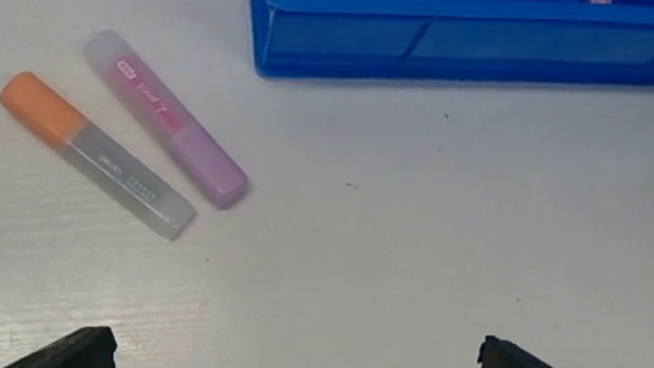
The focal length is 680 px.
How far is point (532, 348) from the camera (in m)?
0.403
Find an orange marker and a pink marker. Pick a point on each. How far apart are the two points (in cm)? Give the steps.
Orange marker: at (28, 98), depth ≈ 35.2 cm
Pink marker: at (218, 176), depth ≈ 36.7 cm
Offset across the image ≈ 10.6 cm
Depth offset = 36.7 - 35.2 = 1.5 cm
Total distance = sqrt(offset across the image^2 + depth offset^2) = sqrt(10.6^2 + 1.5^2) = 10.7 cm
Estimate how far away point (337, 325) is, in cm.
38.2
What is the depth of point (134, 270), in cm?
36.6
